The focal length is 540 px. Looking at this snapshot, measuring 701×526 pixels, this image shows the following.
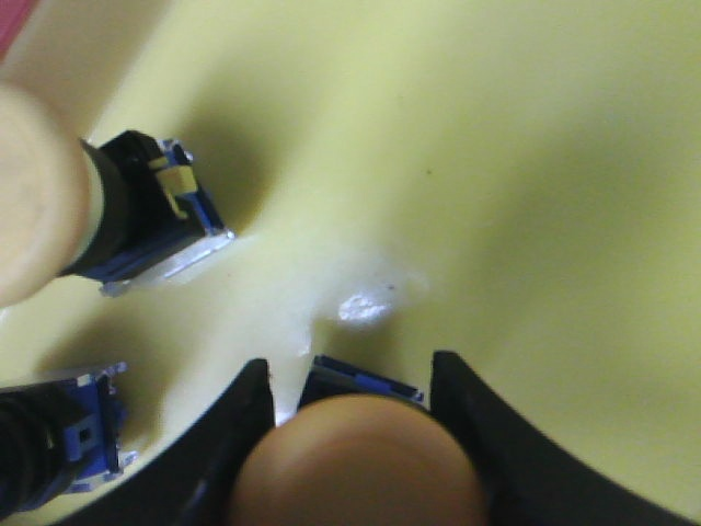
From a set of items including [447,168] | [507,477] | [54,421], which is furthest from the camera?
[447,168]

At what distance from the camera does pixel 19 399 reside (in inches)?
5.12

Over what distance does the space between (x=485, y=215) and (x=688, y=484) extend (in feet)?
0.28

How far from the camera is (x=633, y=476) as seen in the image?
0.464 feet

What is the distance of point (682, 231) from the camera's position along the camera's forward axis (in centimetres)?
14.1

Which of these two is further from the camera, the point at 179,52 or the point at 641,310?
the point at 179,52

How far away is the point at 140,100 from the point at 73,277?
0.190ft

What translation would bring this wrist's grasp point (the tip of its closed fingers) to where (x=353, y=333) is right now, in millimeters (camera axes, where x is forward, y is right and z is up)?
(38, -1, 8)

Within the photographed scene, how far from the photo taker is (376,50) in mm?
155

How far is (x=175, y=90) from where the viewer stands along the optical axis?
16.4cm

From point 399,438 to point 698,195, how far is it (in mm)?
112

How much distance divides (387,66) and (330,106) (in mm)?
20

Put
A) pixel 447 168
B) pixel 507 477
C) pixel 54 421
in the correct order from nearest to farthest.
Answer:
1. pixel 507 477
2. pixel 54 421
3. pixel 447 168

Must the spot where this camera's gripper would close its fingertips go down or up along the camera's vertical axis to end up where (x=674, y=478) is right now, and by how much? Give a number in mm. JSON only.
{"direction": "down", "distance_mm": 27}

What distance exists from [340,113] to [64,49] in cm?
7.7

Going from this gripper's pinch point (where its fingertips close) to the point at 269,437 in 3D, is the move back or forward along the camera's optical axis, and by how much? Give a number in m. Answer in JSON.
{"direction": "back", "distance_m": 0.033}

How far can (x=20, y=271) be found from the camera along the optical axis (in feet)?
0.28

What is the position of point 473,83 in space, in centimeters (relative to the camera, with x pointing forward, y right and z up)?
(15.1, 3.5, 4.6)

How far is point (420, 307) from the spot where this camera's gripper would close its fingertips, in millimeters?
42

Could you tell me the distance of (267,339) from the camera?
158 mm

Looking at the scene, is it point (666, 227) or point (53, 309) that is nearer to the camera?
point (666, 227)

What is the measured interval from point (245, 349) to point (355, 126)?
0.237ft

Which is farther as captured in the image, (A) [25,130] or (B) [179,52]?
(B) [179,52]

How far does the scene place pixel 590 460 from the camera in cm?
14.3

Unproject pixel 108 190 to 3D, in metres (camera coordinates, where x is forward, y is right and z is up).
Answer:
(0.101, -0.044, 0.011)

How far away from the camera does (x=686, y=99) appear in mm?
142

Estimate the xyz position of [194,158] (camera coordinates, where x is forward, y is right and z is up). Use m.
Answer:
(0.163, -0.046, 0.028)
